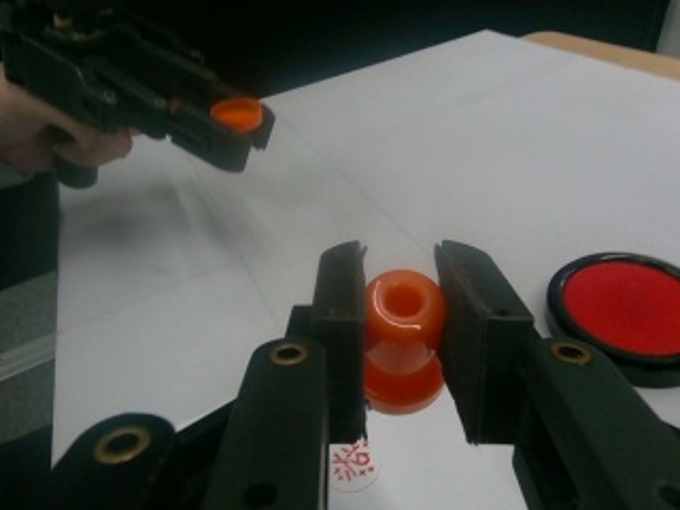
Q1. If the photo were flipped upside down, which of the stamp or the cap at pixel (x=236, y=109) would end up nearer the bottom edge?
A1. the cap

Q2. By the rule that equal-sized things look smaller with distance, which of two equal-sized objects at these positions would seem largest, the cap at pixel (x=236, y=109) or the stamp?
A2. the stamp

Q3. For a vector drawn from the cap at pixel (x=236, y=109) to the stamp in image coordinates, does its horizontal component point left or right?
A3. right

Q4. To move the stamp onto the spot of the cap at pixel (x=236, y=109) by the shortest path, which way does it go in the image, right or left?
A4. left

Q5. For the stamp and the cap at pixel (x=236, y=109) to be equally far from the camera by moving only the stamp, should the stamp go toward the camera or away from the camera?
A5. away from the camera

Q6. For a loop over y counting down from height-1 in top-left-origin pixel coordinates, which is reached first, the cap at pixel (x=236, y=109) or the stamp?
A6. the stamp

